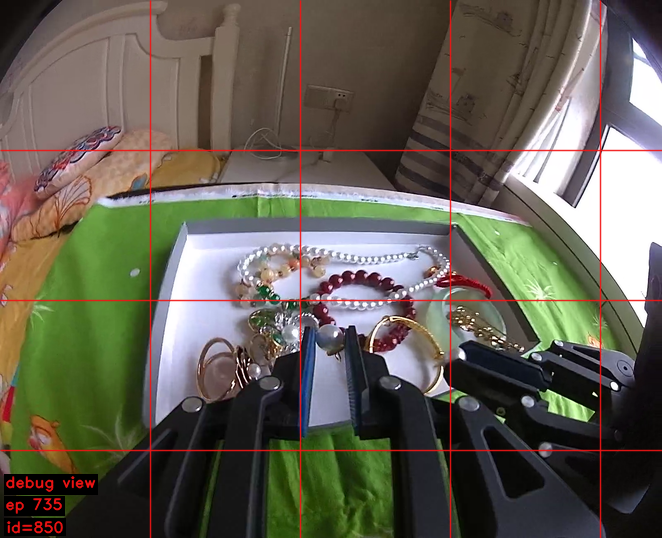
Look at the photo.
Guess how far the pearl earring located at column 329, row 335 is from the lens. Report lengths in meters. approximately 0.121 meters
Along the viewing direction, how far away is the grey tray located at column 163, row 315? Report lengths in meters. approximately 0.137 meters
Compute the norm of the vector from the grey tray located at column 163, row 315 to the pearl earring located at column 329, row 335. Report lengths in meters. approximately 0.107 meters
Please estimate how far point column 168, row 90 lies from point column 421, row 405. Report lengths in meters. approximately 1.021 meters
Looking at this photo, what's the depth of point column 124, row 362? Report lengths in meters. approximately 0.125 meters
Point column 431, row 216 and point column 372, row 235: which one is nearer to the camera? point column 372, row 235
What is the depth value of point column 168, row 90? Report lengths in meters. approximately 0.572 meters
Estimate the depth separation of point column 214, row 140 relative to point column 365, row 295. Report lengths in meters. approximately 0.543 meters
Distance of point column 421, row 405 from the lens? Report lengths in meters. approximately 0.067 meters
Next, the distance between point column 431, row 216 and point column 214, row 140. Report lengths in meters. approximately 0.792 meters
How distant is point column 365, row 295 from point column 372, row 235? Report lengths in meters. approximately 0.072 meters
